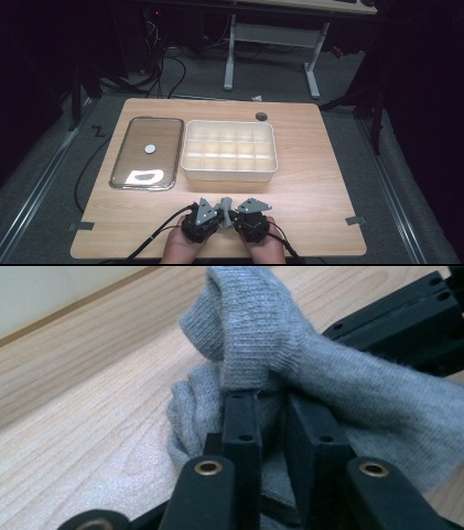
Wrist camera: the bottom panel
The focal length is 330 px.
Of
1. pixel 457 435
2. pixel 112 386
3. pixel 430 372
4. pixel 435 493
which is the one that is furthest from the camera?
pixel 112 386

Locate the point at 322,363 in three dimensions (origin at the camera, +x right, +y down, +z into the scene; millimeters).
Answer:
(22, -8, 79)

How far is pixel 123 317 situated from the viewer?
0.157 metres

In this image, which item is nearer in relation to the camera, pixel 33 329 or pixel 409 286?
pixel 409 286

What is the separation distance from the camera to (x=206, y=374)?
4.05 inches

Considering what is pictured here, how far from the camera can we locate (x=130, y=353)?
5.67 inches

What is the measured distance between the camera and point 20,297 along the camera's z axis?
135 mm

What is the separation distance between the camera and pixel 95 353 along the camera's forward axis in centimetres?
14.4

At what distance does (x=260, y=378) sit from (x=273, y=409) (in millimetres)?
11

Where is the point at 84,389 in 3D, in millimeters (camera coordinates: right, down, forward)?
(-58, -3, 133)

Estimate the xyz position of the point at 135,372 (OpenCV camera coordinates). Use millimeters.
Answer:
(-40, -10, 138)

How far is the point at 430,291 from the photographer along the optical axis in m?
0.080

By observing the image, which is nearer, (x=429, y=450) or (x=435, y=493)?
(x=429, y=450)

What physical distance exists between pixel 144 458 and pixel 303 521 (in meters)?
0.062

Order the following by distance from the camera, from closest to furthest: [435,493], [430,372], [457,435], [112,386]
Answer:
[457,435] < [430,372] < [435,493] < [112,386]

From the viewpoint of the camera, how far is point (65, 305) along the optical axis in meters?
0.153

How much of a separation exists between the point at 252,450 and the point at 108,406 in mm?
80

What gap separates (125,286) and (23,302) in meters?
0.048

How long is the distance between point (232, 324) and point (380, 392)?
38mm

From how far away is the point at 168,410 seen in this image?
126mm

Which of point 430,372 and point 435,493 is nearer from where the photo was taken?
point 430,372

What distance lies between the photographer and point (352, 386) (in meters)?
0.076

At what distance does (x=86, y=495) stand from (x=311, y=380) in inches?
3.17
